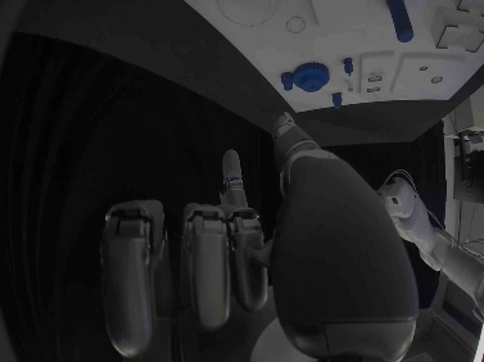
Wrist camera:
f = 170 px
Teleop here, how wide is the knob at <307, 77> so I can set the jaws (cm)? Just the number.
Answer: 4
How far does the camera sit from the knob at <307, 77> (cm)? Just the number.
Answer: 25
